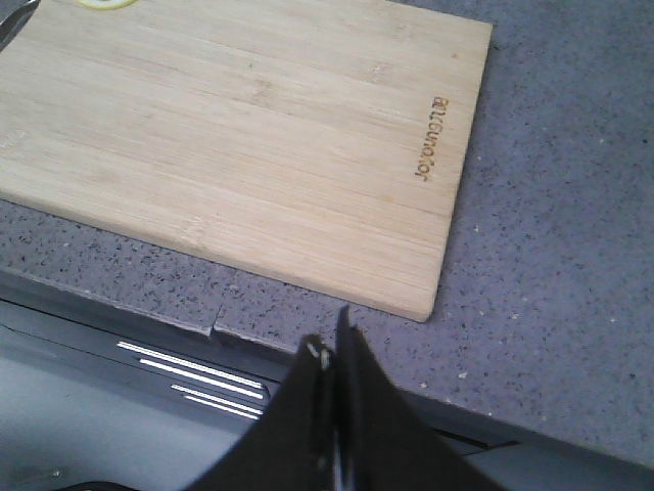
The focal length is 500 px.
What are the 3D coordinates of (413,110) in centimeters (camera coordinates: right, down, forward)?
(6.1, -8.3, 34.2)

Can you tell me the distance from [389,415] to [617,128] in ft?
1.20

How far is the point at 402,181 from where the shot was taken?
1.035ft

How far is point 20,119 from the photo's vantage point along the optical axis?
1.073ft

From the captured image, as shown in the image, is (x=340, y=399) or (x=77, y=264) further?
(x=77, y=264)

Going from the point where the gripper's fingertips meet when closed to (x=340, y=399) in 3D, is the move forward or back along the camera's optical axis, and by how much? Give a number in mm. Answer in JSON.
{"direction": "back", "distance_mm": 22}

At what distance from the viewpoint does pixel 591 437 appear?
26.7cm

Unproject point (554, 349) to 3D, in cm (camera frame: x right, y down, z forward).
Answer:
(13.1, 6.6, 28.8)

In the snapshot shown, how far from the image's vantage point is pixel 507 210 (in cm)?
32.9

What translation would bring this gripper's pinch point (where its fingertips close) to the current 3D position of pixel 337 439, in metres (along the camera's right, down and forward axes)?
(0.000, 0.009, -0.017)

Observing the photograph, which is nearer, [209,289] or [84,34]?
[209,289]

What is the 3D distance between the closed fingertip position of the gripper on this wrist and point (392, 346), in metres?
0.17

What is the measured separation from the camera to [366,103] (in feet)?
1.12

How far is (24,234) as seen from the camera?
307mm

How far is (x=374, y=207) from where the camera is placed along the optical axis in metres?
0.31

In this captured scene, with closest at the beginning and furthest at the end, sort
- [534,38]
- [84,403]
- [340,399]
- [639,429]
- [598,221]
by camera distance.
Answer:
[340,399] < [639,429] < [598,221] < [534,38] < [84,403]

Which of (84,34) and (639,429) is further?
(84,34)

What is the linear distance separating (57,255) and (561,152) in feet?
1.10

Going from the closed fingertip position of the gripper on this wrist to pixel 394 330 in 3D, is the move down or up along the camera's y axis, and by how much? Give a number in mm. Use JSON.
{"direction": "down", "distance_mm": 24}

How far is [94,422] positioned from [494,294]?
1.02 metres

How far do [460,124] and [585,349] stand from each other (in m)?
0.16

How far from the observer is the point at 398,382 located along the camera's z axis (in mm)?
276

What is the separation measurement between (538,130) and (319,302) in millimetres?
203

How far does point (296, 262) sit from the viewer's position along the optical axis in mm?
289

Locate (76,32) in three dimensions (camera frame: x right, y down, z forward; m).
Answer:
(-0.177, -0.144, 0.363)

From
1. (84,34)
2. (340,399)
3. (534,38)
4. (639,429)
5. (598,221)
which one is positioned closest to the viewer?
(340,399)

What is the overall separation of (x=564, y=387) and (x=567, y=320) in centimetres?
3.9
